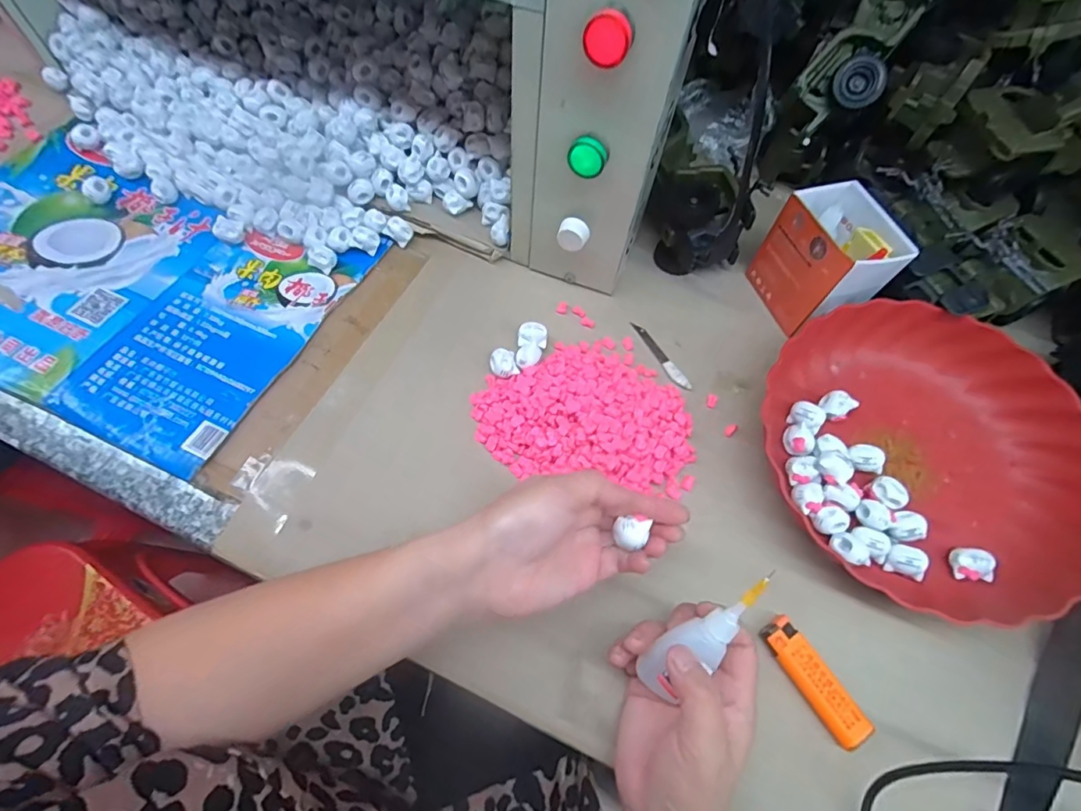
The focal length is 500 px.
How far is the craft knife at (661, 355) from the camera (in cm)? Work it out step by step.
Opposite edges: (631, 322), (688, 390)
Actual size parallel to the image plane ≈ 8.0 cm
Size in the image = sqrt((688 - 631)^2 + (390 - 322)^2) = 89 px
Depth = focal length * actual size / size in the image = 500 * 8.0 / 89 = 44.9 cm
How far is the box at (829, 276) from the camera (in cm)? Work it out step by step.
Opposite edges: (765, 307), (882, 207)
Actual size parallel to the image plane ≈ 13.8 cm
Size in the image = sqrt((882 - 765)^2 + (307 - 207)^2) = 154 px
Depth = focal length * actual size / size in the image = 500 * 13.8 / 154 = 44.8 cm
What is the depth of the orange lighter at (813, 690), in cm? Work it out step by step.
Opposite edges: (770, 621), (862, 743)
Actual size parallel to the image plane ≈ 10.1 cm
Size in the image = sqrt((862 - 770)^2 + (743 - 621)^2) = 153 px
Depth = focal length * actual size / size in the image = 500 * 10.1 / 153 = 33.0 cm
